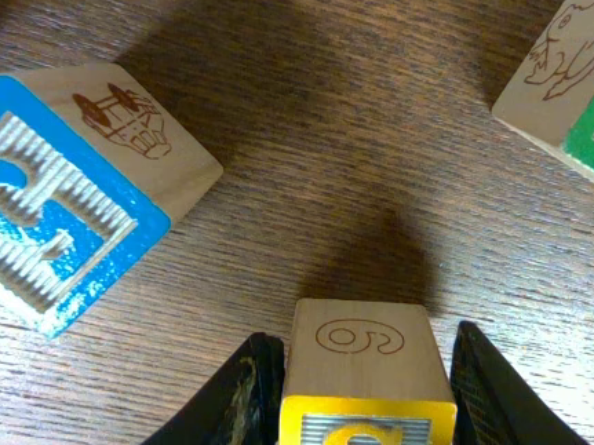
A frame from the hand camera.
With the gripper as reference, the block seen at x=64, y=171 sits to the left.
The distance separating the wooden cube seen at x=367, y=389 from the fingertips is 2.1 cm.
